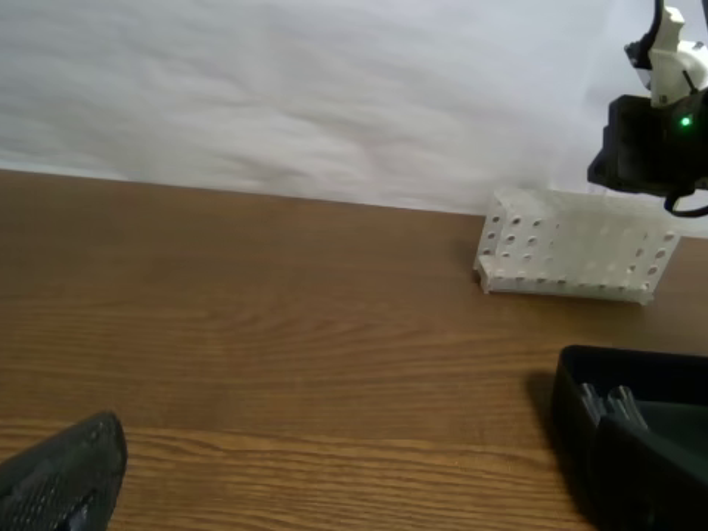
Which sits in front relative to the camera, the spot at <120, 379> or the spot at <185, 99>? The spot at <120, 379>
Can you tell how far the spot at <294, 245> is from the camera? 51.5 cm
Where along the depth axis is the spot at <595, 52>, counting from the camera? 54.3 cm
Looking at this photo, what's the depth of the spot at <654, 161>? 34.9 cm
Which of the spot at <695, 323> or the spot at <701, 264> is the shorter distance from the camera? The spot at <695, 323>
For the log: distance between the spot at <701, 264> and the spot at <294, 245>? 50.5 cm
